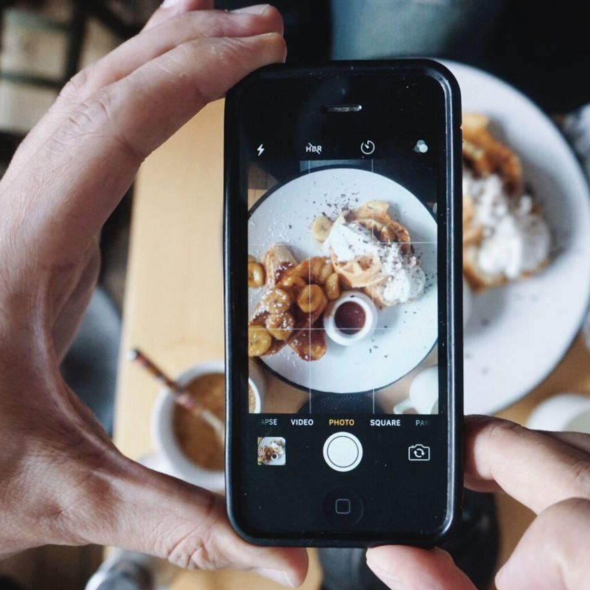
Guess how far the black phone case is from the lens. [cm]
About 20.2 cm.

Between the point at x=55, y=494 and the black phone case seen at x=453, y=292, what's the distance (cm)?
About 11.4 cm.

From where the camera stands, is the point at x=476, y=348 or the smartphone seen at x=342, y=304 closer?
The smartphone seen at x=342, y=304.

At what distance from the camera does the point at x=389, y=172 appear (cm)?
About 21.0 cm.

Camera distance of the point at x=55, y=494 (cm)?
About 20.0 cm.

